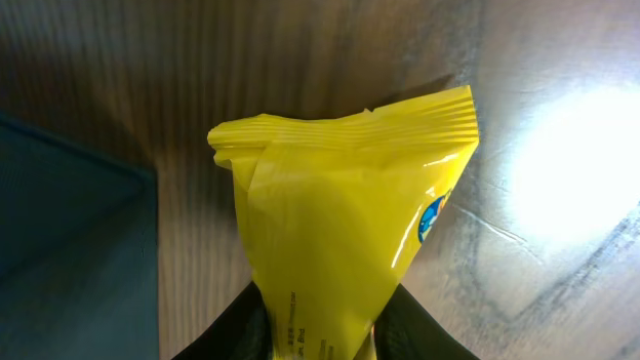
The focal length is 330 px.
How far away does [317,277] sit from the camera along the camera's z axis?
72 millimetres

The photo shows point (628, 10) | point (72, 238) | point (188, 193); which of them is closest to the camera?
point (628, 10)

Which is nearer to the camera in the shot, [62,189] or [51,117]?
[62,189]

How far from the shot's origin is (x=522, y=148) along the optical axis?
7.9 centimetres

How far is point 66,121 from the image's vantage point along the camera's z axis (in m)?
0.12

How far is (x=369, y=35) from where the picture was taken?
0.253 ft

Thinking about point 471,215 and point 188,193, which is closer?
point 471,215

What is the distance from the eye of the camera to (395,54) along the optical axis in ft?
0.25

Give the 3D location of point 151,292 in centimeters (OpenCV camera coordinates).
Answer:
(-7.0, 4.7, 13.7)

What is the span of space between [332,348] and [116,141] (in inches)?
3.82

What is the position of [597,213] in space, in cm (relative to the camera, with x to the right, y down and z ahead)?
(6.8, 0.8, 8.0)

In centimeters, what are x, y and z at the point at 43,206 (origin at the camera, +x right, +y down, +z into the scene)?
(-7.4, 0.7, 8.8)

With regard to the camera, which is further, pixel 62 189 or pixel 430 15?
pixel 62 189

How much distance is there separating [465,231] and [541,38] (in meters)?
0.05

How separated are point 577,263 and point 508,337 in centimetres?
3.4

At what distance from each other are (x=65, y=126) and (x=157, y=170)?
0.127 ft

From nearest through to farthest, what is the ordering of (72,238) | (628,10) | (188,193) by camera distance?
(628,10) < (72,238) < (188,193)

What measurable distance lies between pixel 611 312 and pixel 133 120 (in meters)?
0.15

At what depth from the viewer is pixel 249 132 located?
0.08 metres

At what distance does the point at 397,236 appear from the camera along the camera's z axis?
69mm

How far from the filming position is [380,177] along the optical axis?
0.224 feet

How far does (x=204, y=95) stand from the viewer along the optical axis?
0.316 ft
